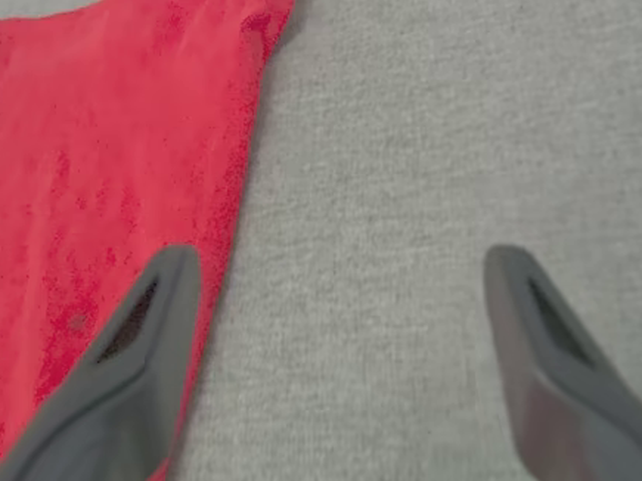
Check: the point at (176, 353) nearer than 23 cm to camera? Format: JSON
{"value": true}
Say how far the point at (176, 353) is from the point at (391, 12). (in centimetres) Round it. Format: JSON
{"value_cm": 20}
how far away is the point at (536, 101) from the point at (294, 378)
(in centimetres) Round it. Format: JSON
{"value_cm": 11}
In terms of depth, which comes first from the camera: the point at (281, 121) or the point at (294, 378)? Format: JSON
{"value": "point at (294, 378)"}
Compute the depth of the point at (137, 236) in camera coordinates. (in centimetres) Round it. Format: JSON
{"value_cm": 23}
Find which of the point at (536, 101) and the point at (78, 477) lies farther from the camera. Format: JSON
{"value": "point at (536, 101)"}
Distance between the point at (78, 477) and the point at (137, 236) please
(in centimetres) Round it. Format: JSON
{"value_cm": 16}
